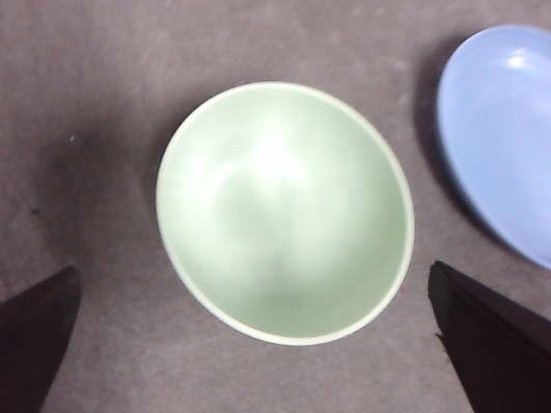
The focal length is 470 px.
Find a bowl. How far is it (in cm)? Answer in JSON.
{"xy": [285, 211], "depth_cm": 29.3}
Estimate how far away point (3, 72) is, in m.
0.281
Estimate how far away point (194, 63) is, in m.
0.318
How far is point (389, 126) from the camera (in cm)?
34.3
